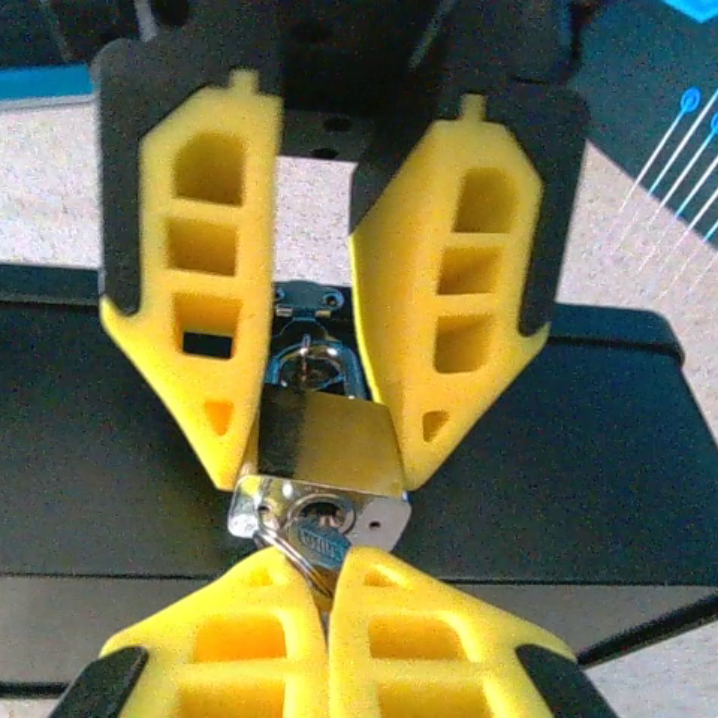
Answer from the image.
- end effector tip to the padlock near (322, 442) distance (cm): 2.3
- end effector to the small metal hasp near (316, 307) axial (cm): 7.6
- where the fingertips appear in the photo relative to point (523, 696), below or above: above
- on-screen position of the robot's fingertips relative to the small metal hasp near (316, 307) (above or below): below
